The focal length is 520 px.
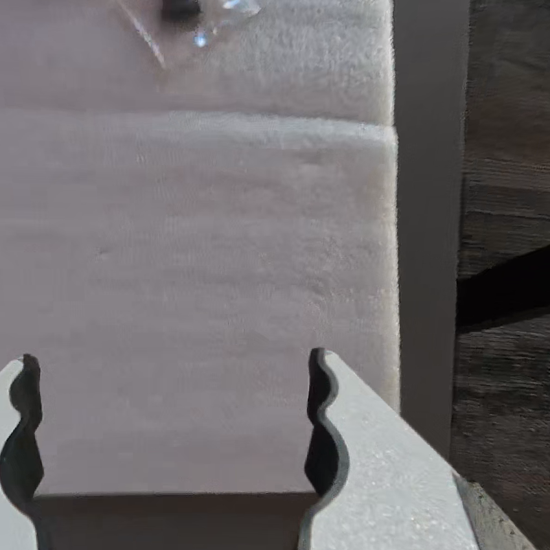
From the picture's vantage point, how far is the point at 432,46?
0.305 metres

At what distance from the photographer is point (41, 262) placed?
0.221 metres

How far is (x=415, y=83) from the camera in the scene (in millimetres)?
297

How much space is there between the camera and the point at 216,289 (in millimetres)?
240

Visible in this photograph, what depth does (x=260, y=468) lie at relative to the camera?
0.223 m

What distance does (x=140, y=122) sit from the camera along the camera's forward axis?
25.1 cm

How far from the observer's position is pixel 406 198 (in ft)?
0.918

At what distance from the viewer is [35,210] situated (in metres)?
0.227

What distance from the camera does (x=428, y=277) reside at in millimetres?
272
